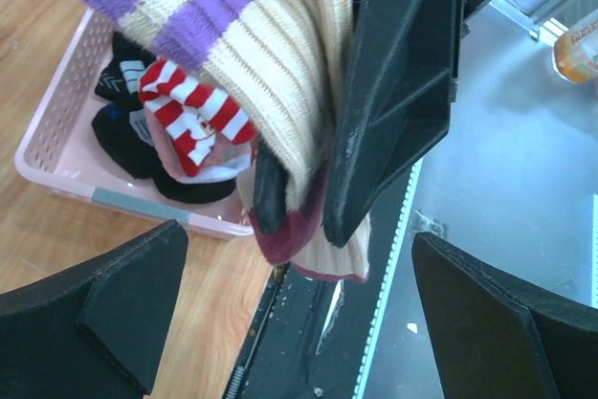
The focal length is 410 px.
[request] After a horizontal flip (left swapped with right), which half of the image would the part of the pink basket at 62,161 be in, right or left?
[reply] Right.
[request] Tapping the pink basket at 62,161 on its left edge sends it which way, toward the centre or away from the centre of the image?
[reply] Toward the centre.
